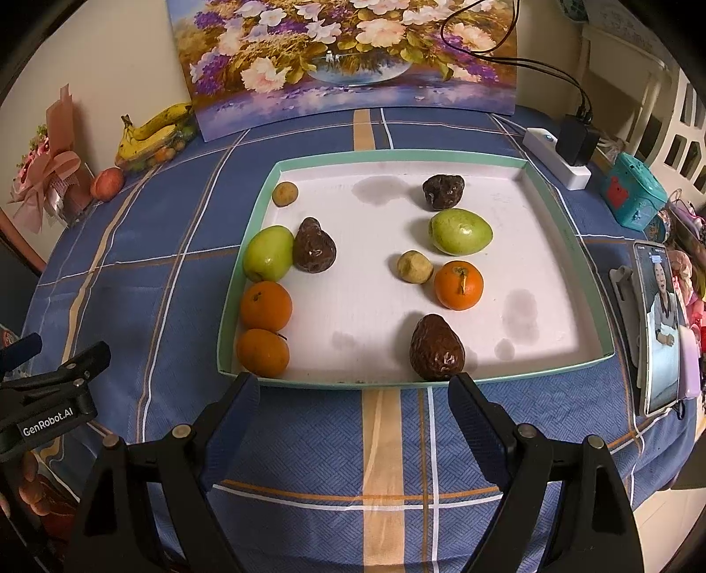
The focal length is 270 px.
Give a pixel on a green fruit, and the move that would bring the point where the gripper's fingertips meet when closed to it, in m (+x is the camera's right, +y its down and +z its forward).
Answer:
[268, 254], offset (-0.063, -0.073, 0.064)

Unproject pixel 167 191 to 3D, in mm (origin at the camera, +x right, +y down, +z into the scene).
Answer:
(-294, -177, 331)

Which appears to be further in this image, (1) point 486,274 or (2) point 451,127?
(2) point 451,127

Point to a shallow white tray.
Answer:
(569, 247)

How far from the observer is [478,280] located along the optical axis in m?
0.170

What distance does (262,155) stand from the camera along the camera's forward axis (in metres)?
0.322

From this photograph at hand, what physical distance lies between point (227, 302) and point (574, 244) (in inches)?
11.71

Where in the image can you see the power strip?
[557,158]

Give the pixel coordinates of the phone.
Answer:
[660, 326]

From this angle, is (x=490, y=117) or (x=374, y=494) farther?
(x=490, y=117)

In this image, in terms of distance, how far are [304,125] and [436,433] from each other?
439mm

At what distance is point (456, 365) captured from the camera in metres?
0.148

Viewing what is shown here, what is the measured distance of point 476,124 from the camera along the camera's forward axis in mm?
326

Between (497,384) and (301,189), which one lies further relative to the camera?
(301,189)

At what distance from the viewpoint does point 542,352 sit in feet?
0.547

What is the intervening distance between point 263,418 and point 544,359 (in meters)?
0.211

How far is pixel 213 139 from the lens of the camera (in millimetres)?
399

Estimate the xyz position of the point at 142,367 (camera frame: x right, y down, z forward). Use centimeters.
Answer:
(-20.1, 6.3, 19.7)

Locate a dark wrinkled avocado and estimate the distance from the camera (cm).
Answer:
(314, 246), 20.0 cm

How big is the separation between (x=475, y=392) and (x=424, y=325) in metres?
0.082

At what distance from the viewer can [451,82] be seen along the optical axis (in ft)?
1.038

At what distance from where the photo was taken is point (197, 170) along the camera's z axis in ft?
1.117

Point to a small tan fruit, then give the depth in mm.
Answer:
[285,194], 250 mm
